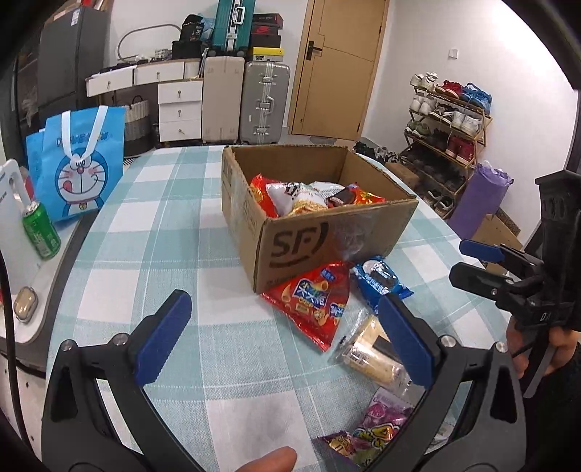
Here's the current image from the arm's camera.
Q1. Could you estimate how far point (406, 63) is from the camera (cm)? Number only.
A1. 198.7

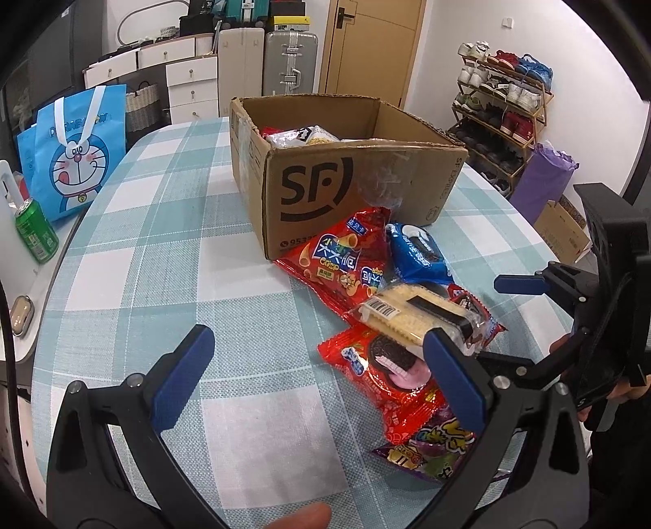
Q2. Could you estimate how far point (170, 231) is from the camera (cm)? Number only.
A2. 26.5

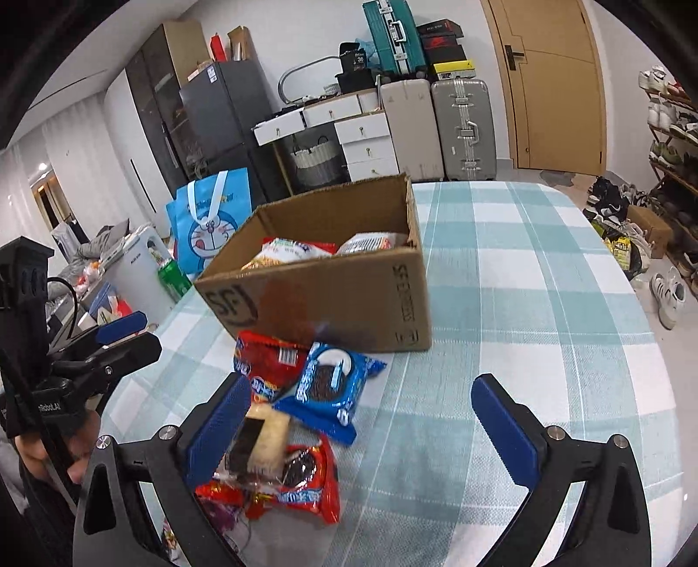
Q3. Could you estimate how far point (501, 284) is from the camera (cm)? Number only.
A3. 28.4

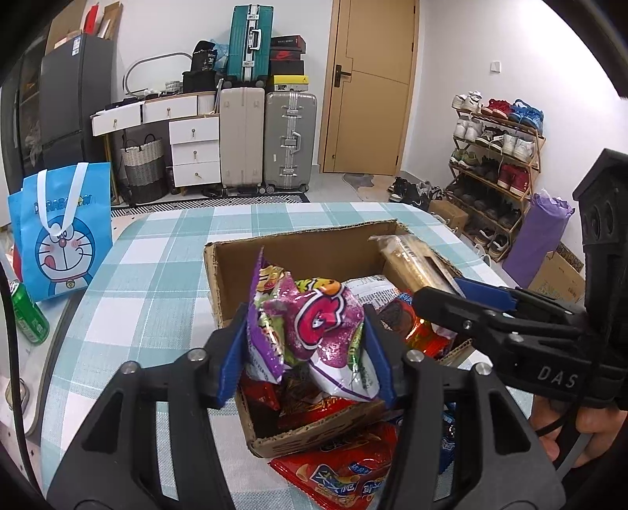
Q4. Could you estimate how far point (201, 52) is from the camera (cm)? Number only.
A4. 123.7

